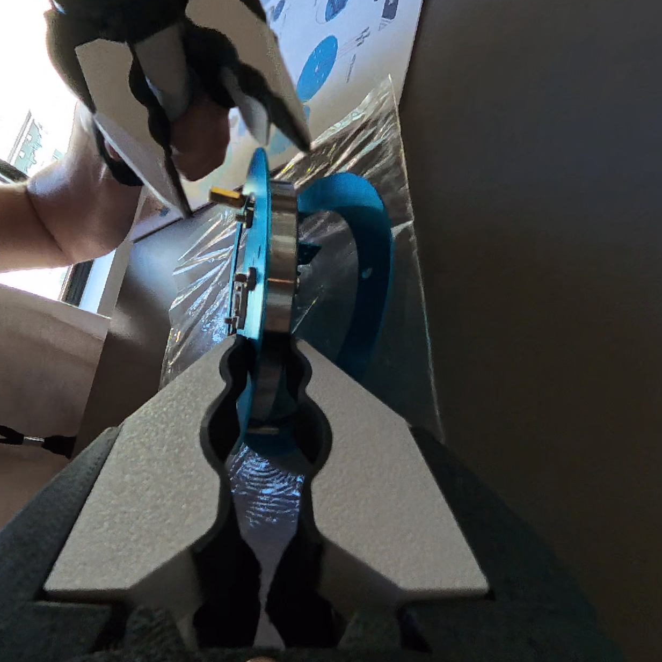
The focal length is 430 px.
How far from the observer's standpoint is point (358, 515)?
7.3 centimetres

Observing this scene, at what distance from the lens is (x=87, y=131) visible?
30.0 centimetres

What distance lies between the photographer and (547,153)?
0.172 meters

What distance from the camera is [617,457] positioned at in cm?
11.6

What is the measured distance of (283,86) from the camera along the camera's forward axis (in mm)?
206

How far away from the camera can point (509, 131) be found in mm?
187

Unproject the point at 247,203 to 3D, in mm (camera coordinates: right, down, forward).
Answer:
(-31, -43, 155)

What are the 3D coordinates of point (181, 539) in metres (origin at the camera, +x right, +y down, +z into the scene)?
(-0.025, 0.034, 0.064)

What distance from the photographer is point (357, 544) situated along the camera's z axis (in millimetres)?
67

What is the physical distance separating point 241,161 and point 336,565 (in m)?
0.312

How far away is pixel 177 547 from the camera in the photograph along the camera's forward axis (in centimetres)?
6.2

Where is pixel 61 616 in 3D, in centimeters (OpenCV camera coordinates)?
(-3.8, 4.0, 5.1)

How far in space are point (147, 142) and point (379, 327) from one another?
12.9 centimetres

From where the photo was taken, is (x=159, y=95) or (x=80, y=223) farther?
(x=80, y=223)

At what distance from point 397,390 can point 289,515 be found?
2.56 inches

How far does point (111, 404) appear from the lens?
0.977 ft

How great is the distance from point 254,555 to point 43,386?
28.1cm

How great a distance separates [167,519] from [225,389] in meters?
0.040

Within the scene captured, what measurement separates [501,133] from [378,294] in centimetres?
8.1
